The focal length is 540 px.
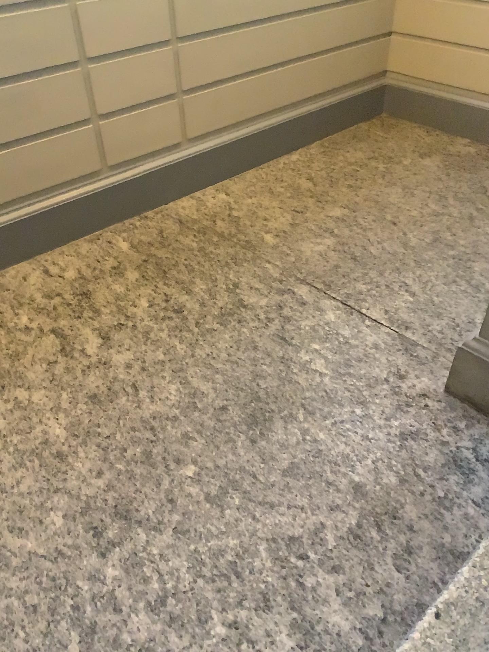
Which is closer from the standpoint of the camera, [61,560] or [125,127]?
[61,560]

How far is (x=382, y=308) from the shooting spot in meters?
2.71

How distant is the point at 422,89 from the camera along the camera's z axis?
14.6 ft

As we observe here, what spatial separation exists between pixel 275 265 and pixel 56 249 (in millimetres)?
1298

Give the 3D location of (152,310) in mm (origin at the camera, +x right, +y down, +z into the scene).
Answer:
(-459, -42, 2740)

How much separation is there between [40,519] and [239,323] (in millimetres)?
1238

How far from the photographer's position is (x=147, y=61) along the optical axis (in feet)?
10.3

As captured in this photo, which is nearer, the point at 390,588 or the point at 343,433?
the point at 390,588

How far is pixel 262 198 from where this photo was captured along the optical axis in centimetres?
367

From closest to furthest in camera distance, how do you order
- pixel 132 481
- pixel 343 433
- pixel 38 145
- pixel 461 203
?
pixel 132 481
pixel 343 433
pixel 38 145
pixel 461 203

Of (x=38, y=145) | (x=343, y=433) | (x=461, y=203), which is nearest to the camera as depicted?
(x=343, y=433)

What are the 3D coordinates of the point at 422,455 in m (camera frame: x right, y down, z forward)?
(0.66, 0.51, 2.00)

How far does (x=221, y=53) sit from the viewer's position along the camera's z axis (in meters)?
3.48

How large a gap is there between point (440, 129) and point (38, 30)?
10.5ft

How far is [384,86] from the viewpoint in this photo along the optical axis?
468 cm

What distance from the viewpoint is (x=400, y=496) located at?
6.15 ft

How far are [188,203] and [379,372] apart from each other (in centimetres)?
188

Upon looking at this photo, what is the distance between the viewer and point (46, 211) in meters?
3.08

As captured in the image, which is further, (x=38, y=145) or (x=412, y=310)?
(x=38, y=145)

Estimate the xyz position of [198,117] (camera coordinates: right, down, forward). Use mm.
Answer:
(-296, -1333, 3574)

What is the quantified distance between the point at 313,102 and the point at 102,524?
3.53 m

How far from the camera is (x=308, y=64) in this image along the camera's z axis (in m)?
4.03

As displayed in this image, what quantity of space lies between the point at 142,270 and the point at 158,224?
513 millimetres
